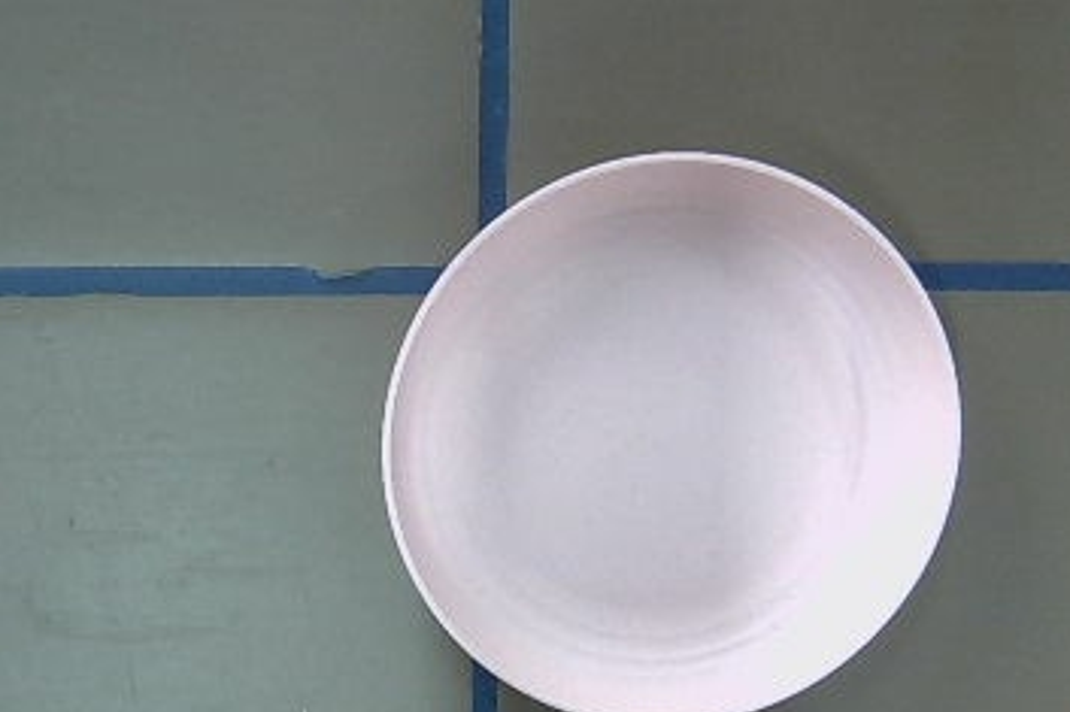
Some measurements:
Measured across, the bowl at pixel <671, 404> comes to twenty centimetres.
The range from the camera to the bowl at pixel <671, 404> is fifty centimetres.
